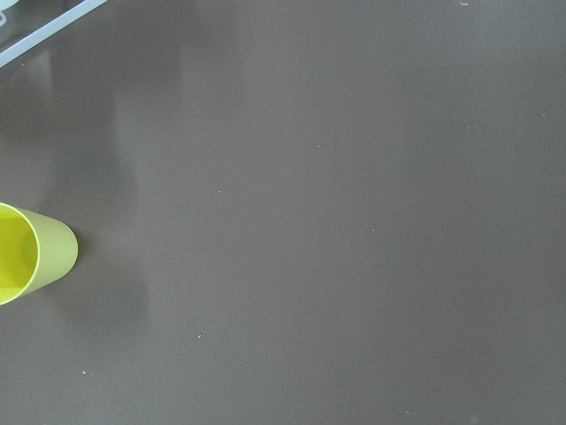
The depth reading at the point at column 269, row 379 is 376 mm.
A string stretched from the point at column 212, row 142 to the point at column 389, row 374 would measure 270 mm.
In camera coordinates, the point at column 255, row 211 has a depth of 383 mm.
